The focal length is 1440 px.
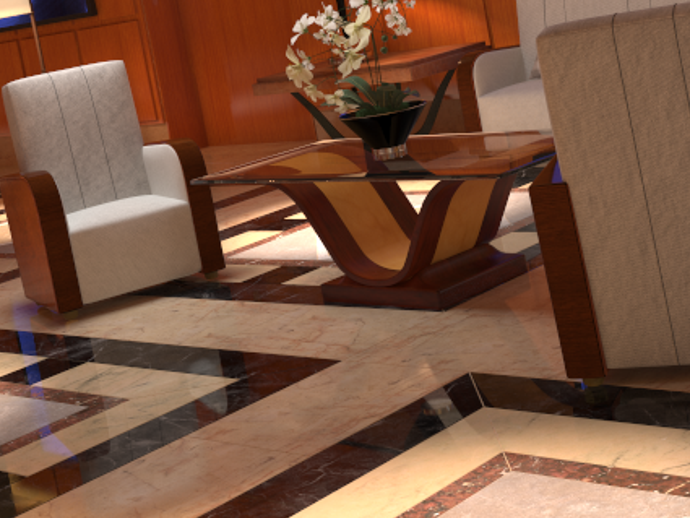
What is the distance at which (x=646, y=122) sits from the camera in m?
3.50

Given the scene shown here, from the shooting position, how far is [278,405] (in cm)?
419

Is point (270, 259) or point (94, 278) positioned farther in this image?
point (270, 259)

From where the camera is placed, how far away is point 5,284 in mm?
6801

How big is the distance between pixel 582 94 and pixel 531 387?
0.85 m

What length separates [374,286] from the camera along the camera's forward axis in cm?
512

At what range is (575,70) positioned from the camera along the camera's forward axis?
3.51 m

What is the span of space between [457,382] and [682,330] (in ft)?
2.29

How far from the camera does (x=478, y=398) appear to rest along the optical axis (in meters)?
3.93

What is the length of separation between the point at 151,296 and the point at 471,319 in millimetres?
1733

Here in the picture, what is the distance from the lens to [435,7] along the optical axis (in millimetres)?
8523

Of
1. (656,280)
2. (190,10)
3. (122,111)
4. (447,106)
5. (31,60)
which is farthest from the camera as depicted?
(31,60)

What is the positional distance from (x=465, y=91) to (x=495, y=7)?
87 centimetres

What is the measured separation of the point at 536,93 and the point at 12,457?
13.0ft

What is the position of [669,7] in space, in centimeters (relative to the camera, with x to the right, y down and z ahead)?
(78, -60, 342)

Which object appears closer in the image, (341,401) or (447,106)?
(341,401)

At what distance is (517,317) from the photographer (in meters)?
4.64

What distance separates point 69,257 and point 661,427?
292 cm

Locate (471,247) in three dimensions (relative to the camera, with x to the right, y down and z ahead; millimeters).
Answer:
(453, -44, 5203)

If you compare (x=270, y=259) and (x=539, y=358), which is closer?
(x=539, y=358)

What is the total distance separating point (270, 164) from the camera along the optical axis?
5528mm

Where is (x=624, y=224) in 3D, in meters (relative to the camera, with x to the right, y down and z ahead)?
(0.70, -0.09, 3.62)

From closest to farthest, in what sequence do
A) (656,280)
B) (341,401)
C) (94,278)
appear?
(656,280) < (341,401) < (94,278)
